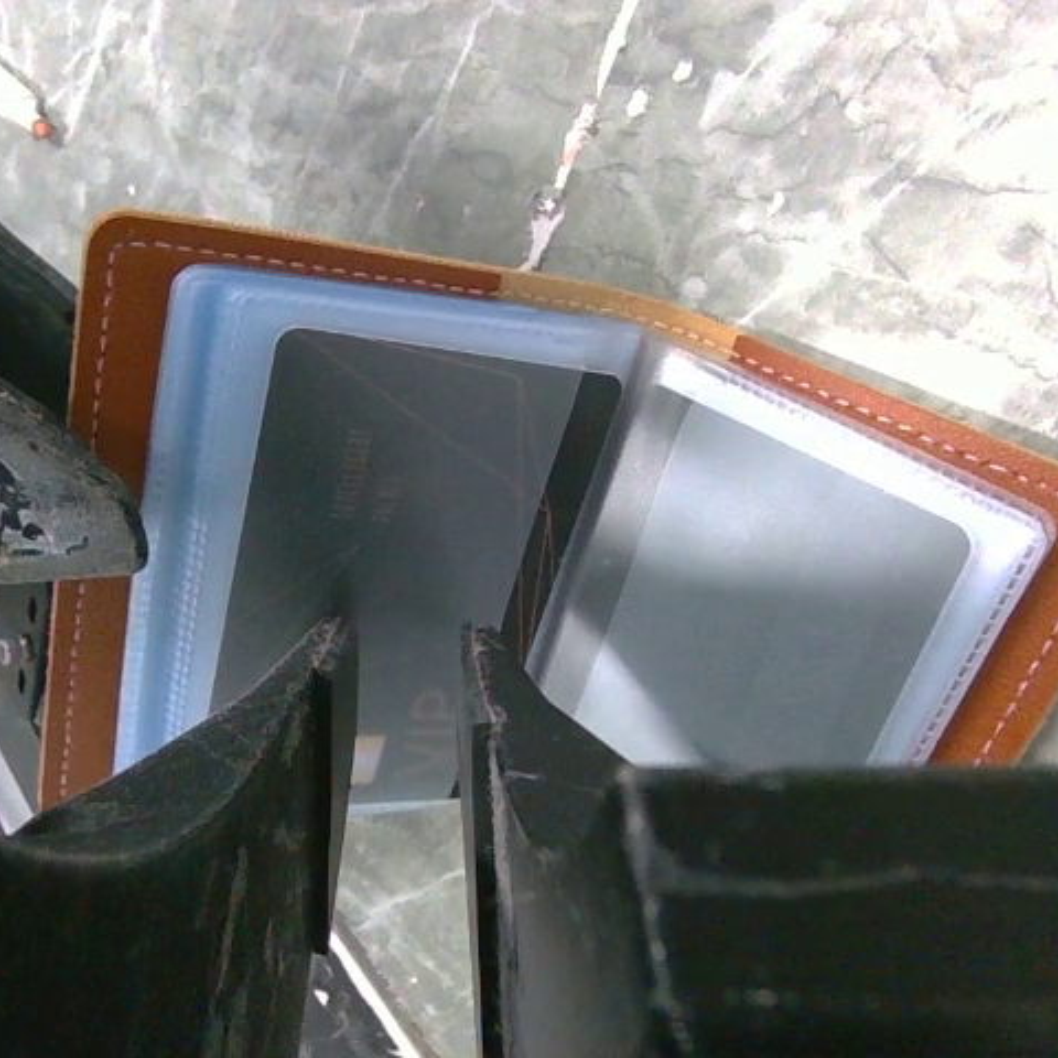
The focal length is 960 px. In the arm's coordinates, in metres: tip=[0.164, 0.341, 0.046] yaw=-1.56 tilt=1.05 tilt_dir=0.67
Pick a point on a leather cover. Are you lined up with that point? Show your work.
Leather cover: pixel (142, 243)
Going straight down, the gripper lands at: (544, 614)
Offset right in the picture ~ -0.003 m
Offset up in the picture ~ 0.056 m
Picture right, in the arm's axes = (cos(yaw), sin(yaw)) = (cos(-1.56), sin(-1.56)) = (0.011, -1.000)
Picture up, in the arm's axes = (-sin(yaw), cos(yaw)) = (1.000, 0.011)
Move = offset right * picture right + offset up * picture up = -0.003 * (0.011, -1.000) + 0.056 * (1.000, 0.011) = (0.056, 0.004) m
Goal = tip + move = (0.164, 0.341) + (0.056, 0.004) = (0.220, 0.345) m
Length of the move = sqrt(0.056**2 + 0.004**2) = 0.056 m
Lined up (within 0.02 m)? 0.056 >= 0.02, so no
